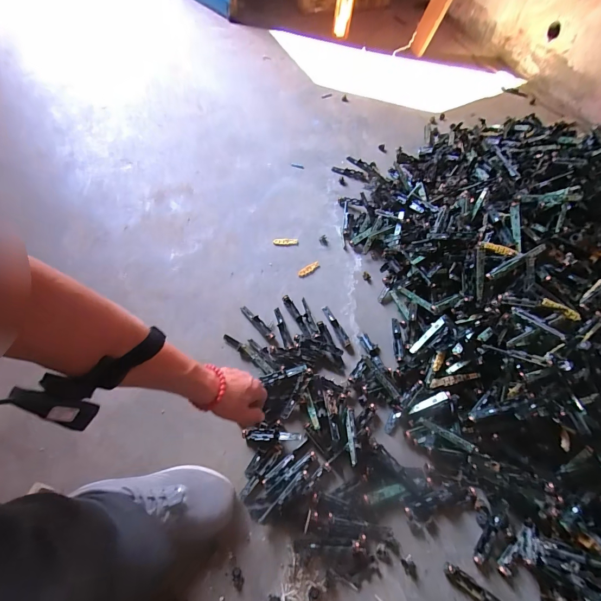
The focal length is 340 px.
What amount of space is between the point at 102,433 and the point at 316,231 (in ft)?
2.061

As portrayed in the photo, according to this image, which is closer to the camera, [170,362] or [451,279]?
[170,362]

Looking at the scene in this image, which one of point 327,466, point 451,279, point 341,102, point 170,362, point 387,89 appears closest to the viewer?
point 170,362

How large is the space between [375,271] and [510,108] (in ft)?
2.383

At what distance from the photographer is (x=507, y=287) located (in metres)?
0.615

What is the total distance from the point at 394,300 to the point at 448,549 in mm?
454

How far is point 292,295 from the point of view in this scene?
76.1 centimetres

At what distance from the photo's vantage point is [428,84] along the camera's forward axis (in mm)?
1185

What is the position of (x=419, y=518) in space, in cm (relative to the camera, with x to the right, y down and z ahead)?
(19.5, 35.8, 55.8)

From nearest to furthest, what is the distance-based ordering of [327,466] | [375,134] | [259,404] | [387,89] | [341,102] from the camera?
1. [259,404]
2. [327,466]
3. [375,134]
4. [341,102]
5. [387,89]

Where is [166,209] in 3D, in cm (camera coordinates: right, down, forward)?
(-35.4, -24.0, 89.5)

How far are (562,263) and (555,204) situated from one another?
0.118m

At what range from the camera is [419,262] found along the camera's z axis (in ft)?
2.343

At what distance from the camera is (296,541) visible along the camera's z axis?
0.541 metres

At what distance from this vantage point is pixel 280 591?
0.515 metres

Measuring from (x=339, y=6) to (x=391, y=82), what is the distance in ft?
0.950

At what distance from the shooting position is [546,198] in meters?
0.640

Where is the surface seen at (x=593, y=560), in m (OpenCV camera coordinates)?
(0.430, 0.382, 0.499)

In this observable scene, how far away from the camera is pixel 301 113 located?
1.049 m

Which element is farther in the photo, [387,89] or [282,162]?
[387,89]

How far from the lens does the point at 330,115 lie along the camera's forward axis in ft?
3.478

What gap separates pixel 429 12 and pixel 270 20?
2.143 ft

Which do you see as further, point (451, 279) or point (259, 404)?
point (451, 279)
